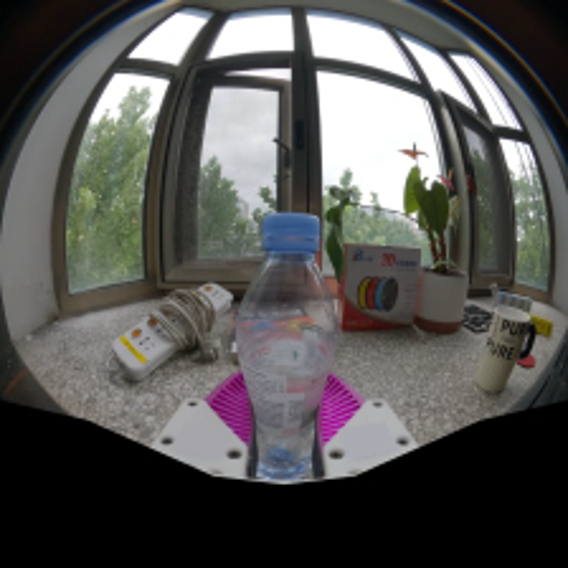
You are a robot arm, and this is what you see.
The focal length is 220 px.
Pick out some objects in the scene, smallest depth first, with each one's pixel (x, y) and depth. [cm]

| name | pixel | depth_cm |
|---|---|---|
| white power strip | [143, 348] | 30.0 |
| green potted plant | [442, 290] | 43.8 |
| white plant pot | [442, 297] | 44.0 |
| green potted plant | [333, 242] | 45.4 |
| filament box | [379, 290] | 50.0 |

